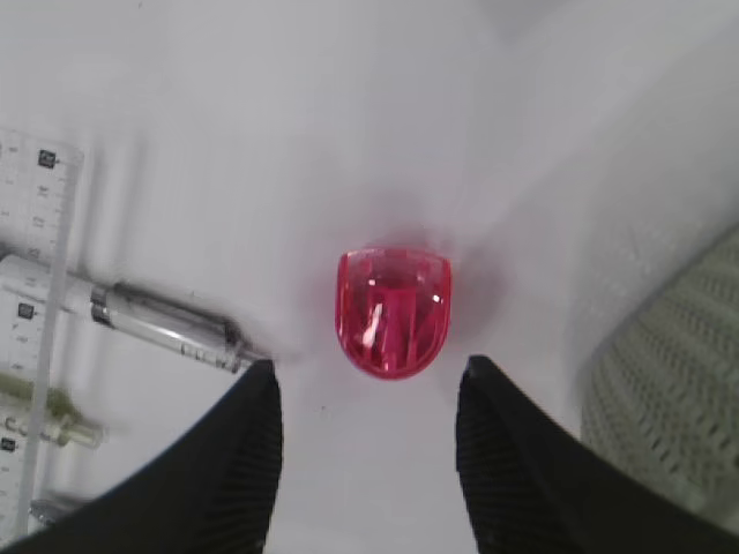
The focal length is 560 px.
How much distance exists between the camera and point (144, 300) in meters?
0.19

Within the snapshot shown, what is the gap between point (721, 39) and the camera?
0.17 metres

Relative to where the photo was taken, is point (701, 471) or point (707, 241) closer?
point (701, 471)

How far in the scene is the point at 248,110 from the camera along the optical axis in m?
0.18

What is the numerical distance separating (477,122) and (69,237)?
140mm

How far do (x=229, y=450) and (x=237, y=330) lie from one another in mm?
118

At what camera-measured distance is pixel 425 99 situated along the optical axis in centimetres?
18.0

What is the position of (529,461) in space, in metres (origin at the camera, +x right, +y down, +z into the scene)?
(0.022, 0.029, 0.079)

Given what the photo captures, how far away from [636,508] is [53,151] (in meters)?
0.19

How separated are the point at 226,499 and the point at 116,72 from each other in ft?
0.50

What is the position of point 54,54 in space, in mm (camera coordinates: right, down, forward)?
(-100, -64, 181)

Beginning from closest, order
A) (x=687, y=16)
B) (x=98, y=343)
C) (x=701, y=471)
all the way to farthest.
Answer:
(x=701, y=471), (x=687, y=16), (x=98, y=343)

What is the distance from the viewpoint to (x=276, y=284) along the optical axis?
195 mm

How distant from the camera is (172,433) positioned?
0.21m

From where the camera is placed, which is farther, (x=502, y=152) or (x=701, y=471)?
(x=502, y=152)

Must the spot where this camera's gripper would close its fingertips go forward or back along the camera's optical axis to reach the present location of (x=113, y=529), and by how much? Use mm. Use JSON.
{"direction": "back", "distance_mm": 58}

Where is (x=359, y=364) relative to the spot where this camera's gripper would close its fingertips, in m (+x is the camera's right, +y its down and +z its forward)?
(-0.003, 0.009, 0.061)

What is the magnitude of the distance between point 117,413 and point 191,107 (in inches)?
4.47

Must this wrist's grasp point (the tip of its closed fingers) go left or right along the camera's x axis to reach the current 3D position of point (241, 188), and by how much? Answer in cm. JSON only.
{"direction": "left", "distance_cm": 4.2}

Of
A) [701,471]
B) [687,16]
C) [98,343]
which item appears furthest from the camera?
[98,343]

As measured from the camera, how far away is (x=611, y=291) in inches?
7.56

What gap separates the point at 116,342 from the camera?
20.2 centimetres

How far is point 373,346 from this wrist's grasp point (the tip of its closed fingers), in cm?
6.2

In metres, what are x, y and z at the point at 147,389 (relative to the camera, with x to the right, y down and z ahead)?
(-0.081, 0.048, 0.206)

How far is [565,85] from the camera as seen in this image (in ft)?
0.58

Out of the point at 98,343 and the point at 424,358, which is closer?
the point at 424,358

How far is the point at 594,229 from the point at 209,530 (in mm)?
156
